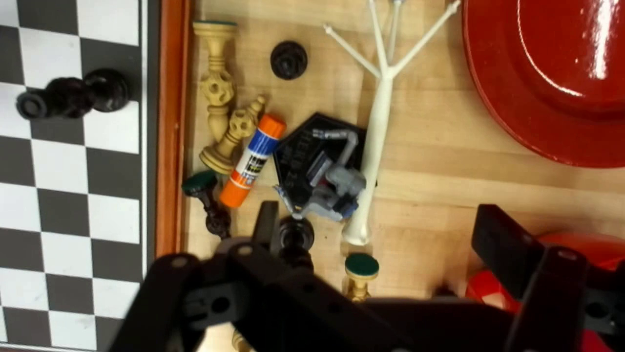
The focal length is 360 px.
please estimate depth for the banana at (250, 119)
Banana not found.
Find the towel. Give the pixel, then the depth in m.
Can't see any towel.
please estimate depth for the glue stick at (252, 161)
0.276 meters.
